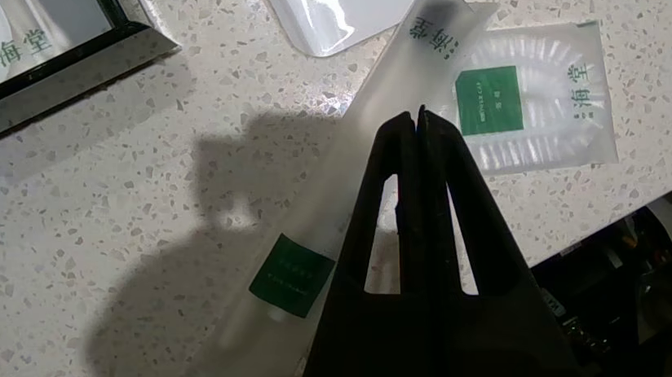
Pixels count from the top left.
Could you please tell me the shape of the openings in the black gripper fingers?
Roughly triangular
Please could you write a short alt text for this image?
A black gripper reaches over translucent packets lying on a pale speckled surface.
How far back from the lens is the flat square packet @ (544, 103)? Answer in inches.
9 in.
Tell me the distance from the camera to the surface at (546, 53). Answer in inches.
9 in.
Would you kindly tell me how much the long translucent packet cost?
I can't tell the packet's price from this photo.
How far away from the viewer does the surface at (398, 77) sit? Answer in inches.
9 in.
